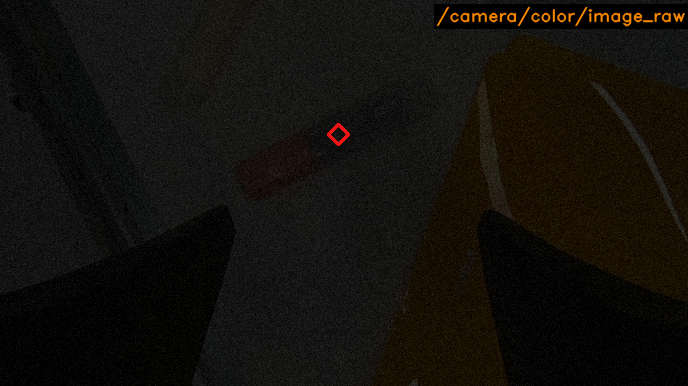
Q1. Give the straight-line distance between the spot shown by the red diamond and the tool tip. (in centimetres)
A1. 11.1 cm.

